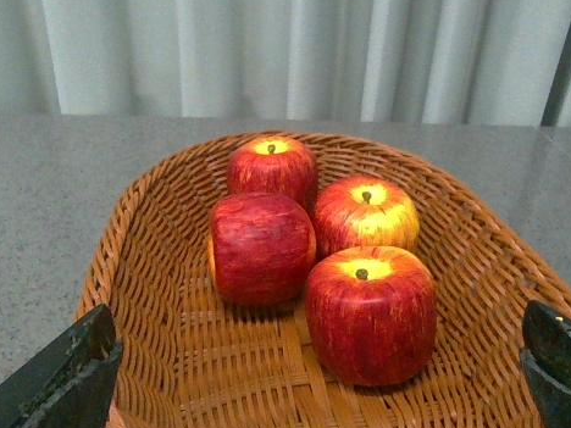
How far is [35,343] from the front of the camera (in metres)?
0.291

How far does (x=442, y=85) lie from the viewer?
636mm

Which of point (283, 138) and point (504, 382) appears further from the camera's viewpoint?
point (283, 138)

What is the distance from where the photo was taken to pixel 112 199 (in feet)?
1.461

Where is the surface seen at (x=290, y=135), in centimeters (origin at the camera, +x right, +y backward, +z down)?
(0.4, -41.3, -6.6)

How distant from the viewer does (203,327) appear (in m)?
0.293

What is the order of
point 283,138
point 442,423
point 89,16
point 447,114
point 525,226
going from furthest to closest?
point 447,114 → point 89,16 → point 525,226 → point 283,138 → point 442,423

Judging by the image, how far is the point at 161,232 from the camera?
333mm

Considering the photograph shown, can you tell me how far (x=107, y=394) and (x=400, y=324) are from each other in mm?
167

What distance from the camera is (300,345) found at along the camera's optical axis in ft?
0.932

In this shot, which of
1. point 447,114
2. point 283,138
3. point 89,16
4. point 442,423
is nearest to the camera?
point 442,423

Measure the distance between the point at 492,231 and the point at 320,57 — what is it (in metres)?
0.394

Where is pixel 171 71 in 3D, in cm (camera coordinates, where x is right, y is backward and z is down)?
(-15.1, -63.6, -18.9)

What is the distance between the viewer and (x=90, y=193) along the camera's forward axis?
1.496 feet

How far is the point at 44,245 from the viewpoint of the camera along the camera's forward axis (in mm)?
379

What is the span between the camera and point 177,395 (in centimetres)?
24.6

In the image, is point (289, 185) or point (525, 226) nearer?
point (289, 185)

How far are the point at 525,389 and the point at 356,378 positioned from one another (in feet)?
0.528

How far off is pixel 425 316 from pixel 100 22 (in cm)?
54.2

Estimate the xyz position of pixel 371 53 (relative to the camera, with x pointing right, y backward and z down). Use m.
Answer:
(0.109, -0.618, -0.204)

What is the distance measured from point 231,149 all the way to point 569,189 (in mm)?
345

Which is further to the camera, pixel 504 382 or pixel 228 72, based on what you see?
pixel 228 72

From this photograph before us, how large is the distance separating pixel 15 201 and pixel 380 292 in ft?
1.182
